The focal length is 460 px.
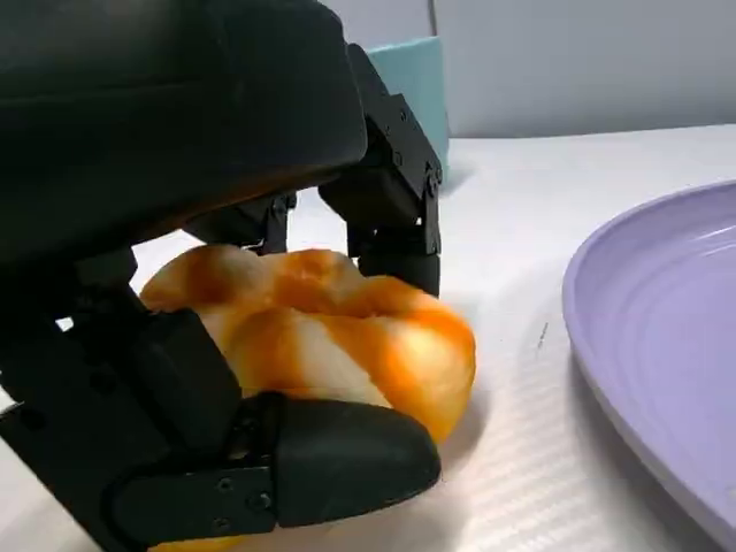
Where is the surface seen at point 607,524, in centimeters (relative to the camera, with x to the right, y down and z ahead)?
(4.7, 5.1, 9.1)

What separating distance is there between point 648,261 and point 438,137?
0.511ft

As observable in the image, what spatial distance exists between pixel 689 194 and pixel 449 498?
139 millimetres

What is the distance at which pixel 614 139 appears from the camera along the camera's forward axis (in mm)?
307

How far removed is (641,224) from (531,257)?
0.153ft

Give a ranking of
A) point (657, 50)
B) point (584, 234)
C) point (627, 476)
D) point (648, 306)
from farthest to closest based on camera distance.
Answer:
1. point (657, 50)
2. point (584, 234)
3. point (648, 306)
4. point (627, 476)

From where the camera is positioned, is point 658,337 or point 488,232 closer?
point 658,337

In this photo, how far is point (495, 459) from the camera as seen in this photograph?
0.110m

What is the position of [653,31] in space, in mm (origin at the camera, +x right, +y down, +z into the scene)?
(209, -185, 334)

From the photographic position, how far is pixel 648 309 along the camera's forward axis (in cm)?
14.4

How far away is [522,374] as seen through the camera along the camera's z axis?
0.134 metres

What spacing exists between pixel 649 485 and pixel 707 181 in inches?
7.44

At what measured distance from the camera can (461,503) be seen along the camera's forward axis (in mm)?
102

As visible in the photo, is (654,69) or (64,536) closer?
(64,536)

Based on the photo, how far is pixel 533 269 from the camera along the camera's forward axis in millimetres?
184

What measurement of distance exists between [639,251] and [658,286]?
13 millimetres

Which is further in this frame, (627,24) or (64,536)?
(627,24)

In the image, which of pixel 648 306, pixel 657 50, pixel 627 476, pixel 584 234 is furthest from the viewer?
pixel 657 50

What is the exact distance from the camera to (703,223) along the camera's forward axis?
165mm

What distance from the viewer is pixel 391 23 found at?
42.7 centimetres

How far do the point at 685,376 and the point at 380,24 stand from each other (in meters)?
0.421

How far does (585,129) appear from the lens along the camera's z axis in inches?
15.38

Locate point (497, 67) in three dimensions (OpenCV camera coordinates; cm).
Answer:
(10.9, -18.8, 39.9)
